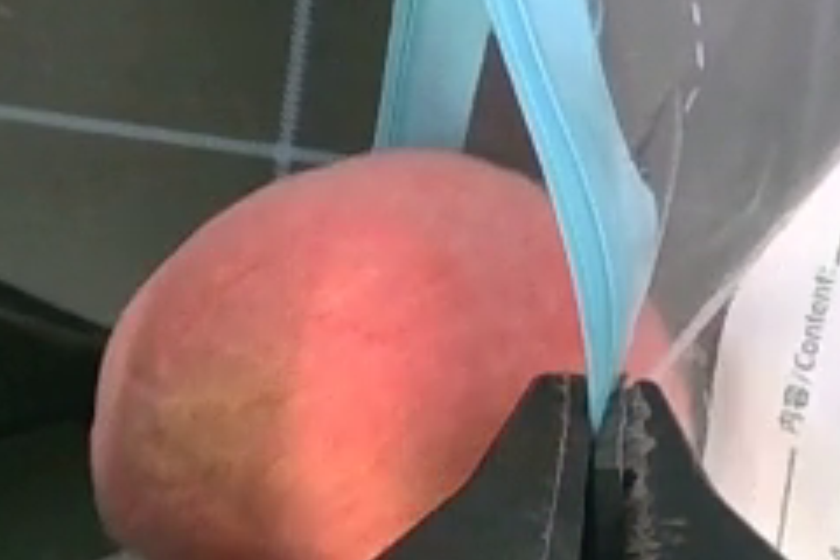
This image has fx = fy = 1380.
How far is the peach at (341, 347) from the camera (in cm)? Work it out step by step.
Actual span ~ 6.4 cm
Edges: (137, 552), (513, 176)
Apparent span = sqrt((513 - 137)**2 + (552 - 176)**2) = 532 px
Distance from the camera = focal length * actual span / apparent span = 1380 * 6.4 / 532 = 16.6 cm
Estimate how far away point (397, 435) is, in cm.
15.2
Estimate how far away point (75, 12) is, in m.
0.297
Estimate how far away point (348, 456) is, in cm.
15.1
